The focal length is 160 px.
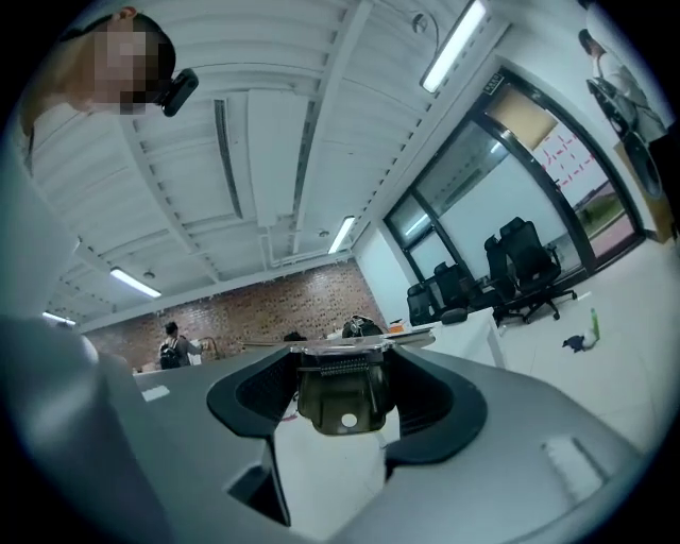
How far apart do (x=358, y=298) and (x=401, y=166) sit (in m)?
2.953

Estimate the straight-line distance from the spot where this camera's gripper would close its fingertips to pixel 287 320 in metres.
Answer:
3.396

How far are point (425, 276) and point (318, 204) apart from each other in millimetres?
2407

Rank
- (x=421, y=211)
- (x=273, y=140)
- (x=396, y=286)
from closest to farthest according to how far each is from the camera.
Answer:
(x=273, y=140) < (x=421, y=211) < (x=396, y=286)

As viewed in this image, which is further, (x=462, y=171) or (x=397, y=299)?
(x=397, y=299)

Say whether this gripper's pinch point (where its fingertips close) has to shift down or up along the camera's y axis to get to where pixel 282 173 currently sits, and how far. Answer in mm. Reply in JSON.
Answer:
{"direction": "up", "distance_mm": 1041}

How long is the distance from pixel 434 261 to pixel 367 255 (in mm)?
1603

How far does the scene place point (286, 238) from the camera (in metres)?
3.078

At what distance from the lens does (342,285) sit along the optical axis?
12.872 ft

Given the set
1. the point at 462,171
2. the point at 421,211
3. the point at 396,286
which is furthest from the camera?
the point at 396,286

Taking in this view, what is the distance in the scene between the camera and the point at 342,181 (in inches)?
91.23

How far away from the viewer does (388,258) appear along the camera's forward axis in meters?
3.235

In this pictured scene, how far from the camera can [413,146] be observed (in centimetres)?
194.1

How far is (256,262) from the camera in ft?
10.574

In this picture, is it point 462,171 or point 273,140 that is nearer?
point 273,140

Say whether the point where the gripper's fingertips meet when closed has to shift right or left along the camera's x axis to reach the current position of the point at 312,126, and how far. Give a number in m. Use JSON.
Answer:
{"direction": "left", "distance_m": 0.286}

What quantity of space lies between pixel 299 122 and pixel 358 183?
1587mm

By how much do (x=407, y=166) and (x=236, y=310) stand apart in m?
4.094

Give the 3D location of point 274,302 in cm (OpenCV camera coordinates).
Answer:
(-142.4, 71.0, 322.1)

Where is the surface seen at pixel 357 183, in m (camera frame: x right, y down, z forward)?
(0.266, -1.439, 2.495)

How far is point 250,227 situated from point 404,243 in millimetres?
2894

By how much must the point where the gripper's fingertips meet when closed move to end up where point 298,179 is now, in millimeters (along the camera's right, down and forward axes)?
(-574, -1252, 1827)

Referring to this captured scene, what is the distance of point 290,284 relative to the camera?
11.520ft

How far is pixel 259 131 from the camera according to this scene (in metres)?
0.983

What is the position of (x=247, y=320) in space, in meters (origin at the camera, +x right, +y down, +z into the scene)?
(-1.904, 1.036, 2.871)

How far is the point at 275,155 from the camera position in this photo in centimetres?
125.5

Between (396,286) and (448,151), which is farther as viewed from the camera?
(396,286)
